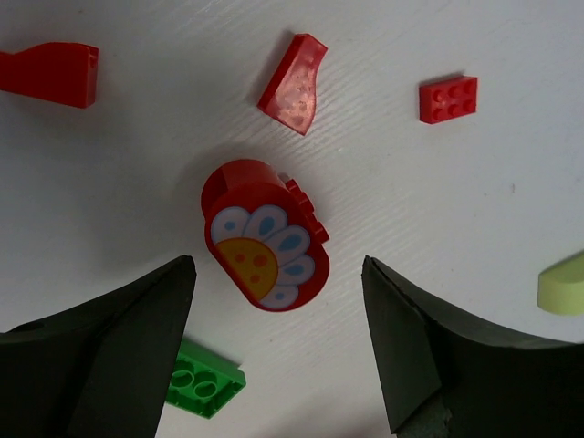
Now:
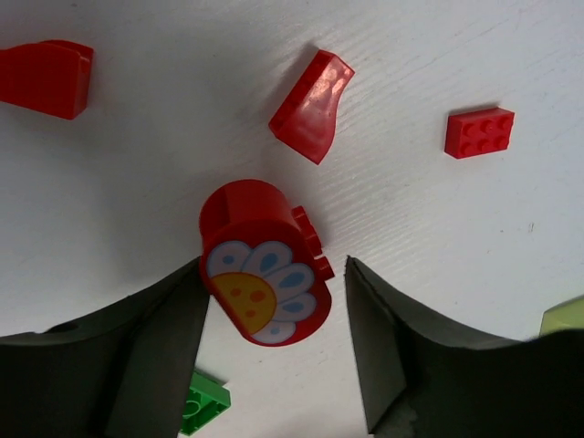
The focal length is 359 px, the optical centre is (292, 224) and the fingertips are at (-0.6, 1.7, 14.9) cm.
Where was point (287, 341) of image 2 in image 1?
[292, 306]
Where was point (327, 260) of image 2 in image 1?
[321, 224]
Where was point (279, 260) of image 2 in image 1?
[276, 224]
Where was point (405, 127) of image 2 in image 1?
[381, 100]
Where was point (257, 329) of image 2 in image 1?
[263, 295]
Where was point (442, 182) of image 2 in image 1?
[421, 149]
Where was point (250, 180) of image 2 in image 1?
[244, 159]
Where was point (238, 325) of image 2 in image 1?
[245, 291]
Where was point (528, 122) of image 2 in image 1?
[493, 87]
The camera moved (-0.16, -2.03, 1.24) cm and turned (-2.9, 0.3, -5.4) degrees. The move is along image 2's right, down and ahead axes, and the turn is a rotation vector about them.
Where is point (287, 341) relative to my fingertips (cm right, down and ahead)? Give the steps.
Same point in image 1: (292, 306)
Lens distortion: small
Corrected for the turn = (292, 306) rotated by (2.9, -0.3, 5.4) degrees = (283, 287)
Parallax in y = 287 - 341 = -54 px
Pixels from centre = 287 - 224 = 63 px
Depth = (focal length * move down - pixels from centre * move ahead) / parallax = (359 * (-2.03) - 63 * 1.24) / (-54) = (-728.77 - 78.12) / (-54) = -806.89 / (-54) = 14.9 cm
Right of the camera = (x - centre x) * depth / focal length = (287 - 292) * 14.9 / 359 = -0.2 cm
Down from the camera = (y - centre y) * depth / focal length = (341 - 224) * 14.9 / 359 = 4.9 cm
Offset = (right, down, depth) - fingertips = (-0.2, 4.9, 14.9) - (-0.6, 1.7, 14.9) = (0.4, 3.2, 0.0) cm
Between the fingers? no
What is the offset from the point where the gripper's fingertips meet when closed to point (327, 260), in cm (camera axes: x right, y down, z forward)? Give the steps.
Same point in image 1: (321, 224)
Lens distortion: small
Corrected for the turn = (321, 224) rotated by (2.9, -0.3, 5.4) degrees = (320, 208)
Parallax in y = 208 - 260 = -52 px
Pixels from centre = 208 - 224 = -16 px
Depth = (focal length * move down - pixels from centre * move ahead) / parallax = (359 * (-2.03) - (-16) * 1.24) / (-52) = (-728.77 - (-19.84)) / (-52) = -708.93 / (-52) = 13.6 cm
Right of the camera = (x - centre x) * depth / focal length = (327 - 292) * 13.6 / 359 = 1.3 cm
Down from the camera = (y - centre y) * depth / focal length = (260 - 224) * 13.6 / 359 = 1.4 cm
Offset = (right, down, depth) - fingertips = (1.3, 1.4, 13.6) - (-0.6, 1.7, 14.9) = (1.9, -0.3, -1.3) cm
Between the fingers? maybe
